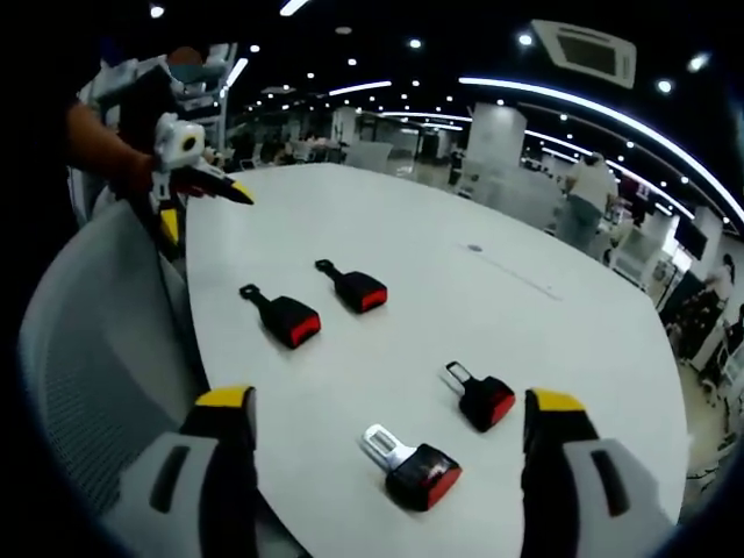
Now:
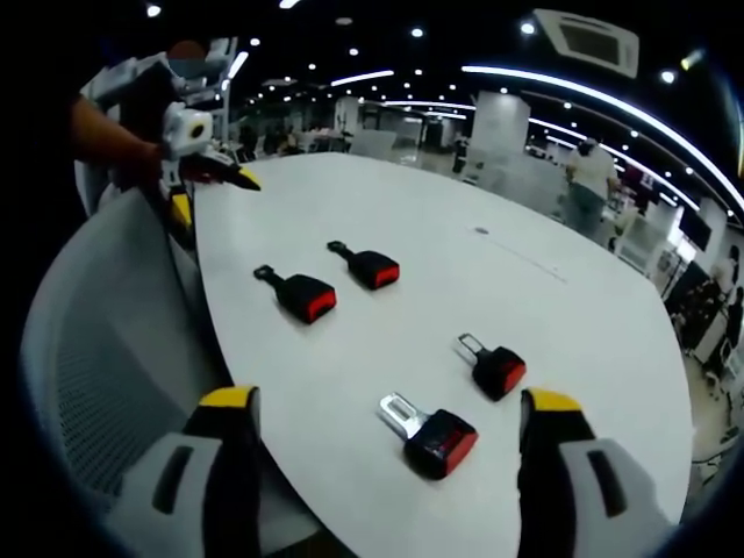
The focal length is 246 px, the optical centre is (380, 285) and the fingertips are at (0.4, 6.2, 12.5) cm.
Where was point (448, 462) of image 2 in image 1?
[430, 495]
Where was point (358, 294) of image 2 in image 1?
[344, 318]
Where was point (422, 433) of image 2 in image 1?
[405, 465]
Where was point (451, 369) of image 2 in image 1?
[437, 399]
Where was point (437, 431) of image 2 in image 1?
[420, 465]
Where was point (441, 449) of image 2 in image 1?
[423, 482]
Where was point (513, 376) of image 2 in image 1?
[501, 407]
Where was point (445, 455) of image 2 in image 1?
[428, 488]
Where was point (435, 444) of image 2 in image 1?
[417, 477]
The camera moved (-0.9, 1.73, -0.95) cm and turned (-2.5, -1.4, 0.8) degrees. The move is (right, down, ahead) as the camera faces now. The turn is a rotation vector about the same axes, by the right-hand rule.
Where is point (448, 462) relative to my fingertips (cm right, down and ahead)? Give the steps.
Match in image 1: (430, 495)
Lens distortion: too large to triangulate
Depth by eye ~ 14.1 cm
Right of the camera ~ 4.9 cm
Down from the camera ~ 12.9 cm
From the fingertips = (right, down, depth) - fingertips = (4.9, 12.9, 14.1) - (0.4, 6.2, 12.5) = (4.5, 6.7, 1.6) cm
Would the fingertips close on that exact spot? no
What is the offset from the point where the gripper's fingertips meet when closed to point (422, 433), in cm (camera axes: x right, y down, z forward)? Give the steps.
Match in image 1: (405, 465)
Lens distortion: too large to triangulate
Depth by eye ~ 16.3 cm
Right of the camera ~ 3.2 cm
Down from the camera ~ 11.3 cm
From the fingertips = (right, down, depth) - fingertips = (3.2, 11.3, 16.3) - (0.4, 6.2, 12.5) = (2.8, 5.1, 3.8) cm
Would the fingertips close on that exact spot? no
